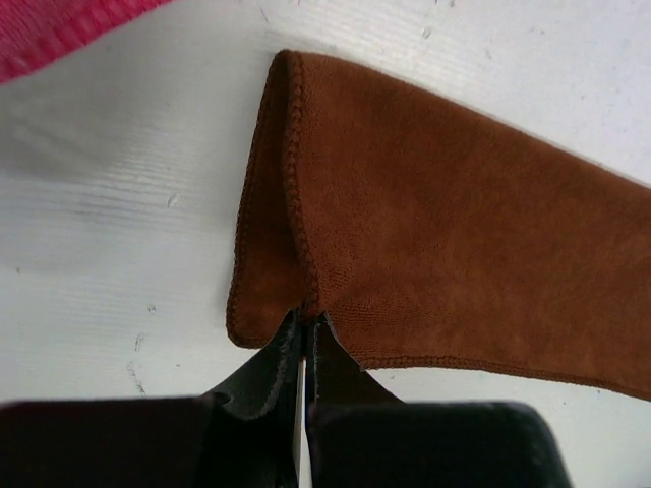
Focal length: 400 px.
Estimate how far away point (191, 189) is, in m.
0.187
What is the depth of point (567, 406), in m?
0.325
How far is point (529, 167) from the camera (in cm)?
21.5
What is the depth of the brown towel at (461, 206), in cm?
23.0
